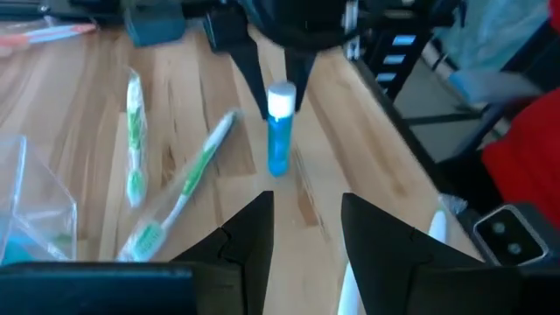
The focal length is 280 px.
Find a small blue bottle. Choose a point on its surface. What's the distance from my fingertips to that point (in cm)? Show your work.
Where the fingertips would meet: pixel (308, 209), depth ~ 11.0 cm
Small blue bottle: pixel (281, 95), depth ~ 21.6 cm
Ahead = object depth - fingertip depth = 21.6 - 11.0 = 10.6 cm
Right of the fingertips ~ -1.1 cm
Down from the fingertips ~ -6.8 cm
Straight-line distance = sqrt(ahead**2 + right**2 + down**2) = sqrt(10.6**2 + (-1.1)**2 + (-6.8)**2) = 12.6 cm
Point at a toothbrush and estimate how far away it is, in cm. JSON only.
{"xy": [143, 246], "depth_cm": 20.5}
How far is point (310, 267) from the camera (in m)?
0.23
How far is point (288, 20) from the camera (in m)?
0.17
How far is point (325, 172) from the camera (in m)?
0.29
